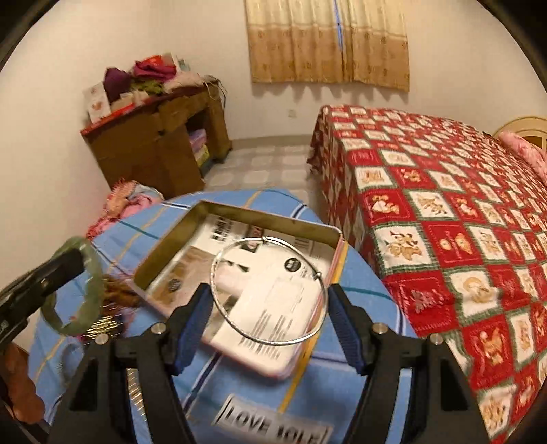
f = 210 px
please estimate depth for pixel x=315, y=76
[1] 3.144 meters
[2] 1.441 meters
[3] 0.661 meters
2
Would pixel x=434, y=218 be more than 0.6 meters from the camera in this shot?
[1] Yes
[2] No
2
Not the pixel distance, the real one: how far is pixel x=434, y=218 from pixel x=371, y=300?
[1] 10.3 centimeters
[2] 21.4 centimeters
2
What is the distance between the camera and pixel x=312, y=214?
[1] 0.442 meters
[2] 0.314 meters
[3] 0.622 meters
2
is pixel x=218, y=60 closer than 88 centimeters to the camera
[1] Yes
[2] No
2
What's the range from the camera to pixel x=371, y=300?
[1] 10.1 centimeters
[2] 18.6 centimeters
2
